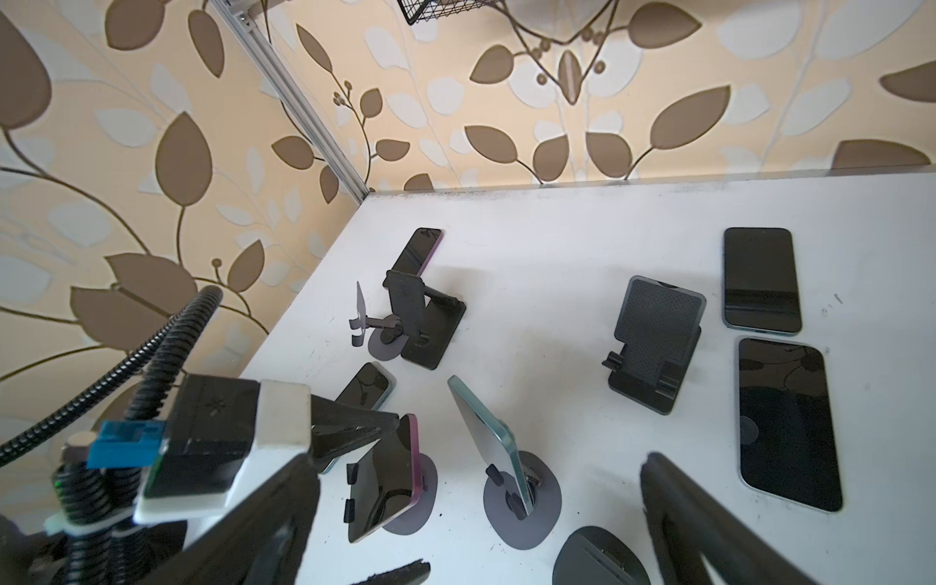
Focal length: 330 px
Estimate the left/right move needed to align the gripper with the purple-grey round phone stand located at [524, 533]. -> Approximately 50 mm right.
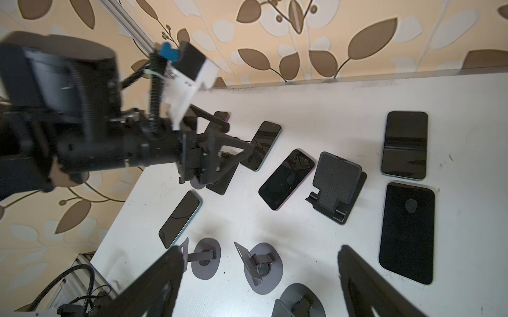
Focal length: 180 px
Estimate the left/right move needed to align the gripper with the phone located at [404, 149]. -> Approximately 296 mm right.
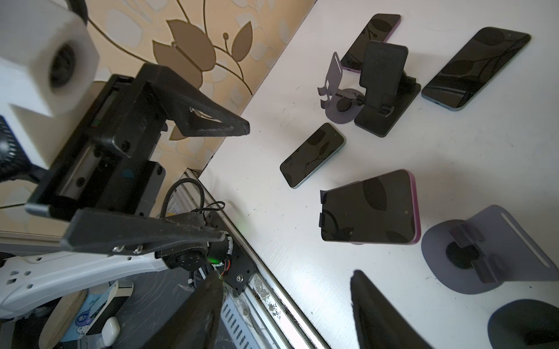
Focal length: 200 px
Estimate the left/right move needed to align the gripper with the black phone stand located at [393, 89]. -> Approximately 169 mm right.
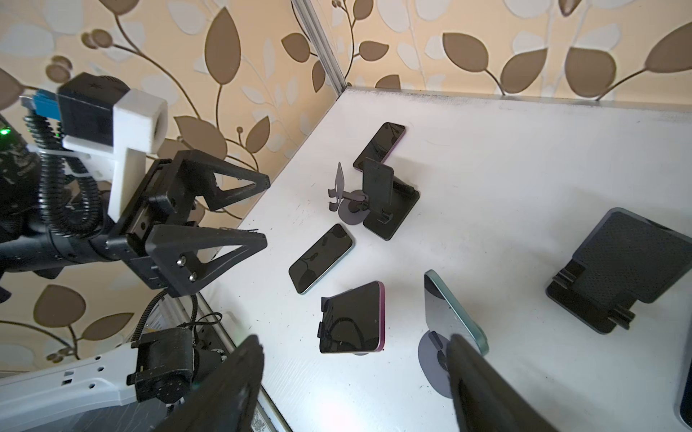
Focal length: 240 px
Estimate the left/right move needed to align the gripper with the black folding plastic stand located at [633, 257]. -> Approximately 278 mm right.
